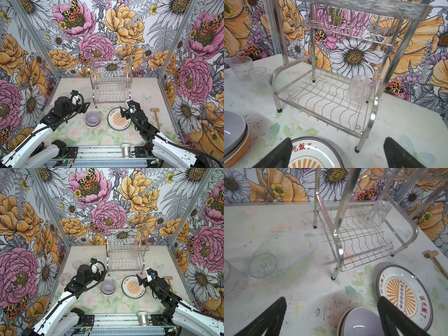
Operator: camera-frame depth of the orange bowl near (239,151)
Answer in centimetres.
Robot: 20.5 cm
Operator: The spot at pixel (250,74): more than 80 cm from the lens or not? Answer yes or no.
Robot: no
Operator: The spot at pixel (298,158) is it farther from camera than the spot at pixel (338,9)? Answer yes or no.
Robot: no
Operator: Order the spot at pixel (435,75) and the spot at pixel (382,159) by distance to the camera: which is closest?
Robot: the spot at pixel (382,159)
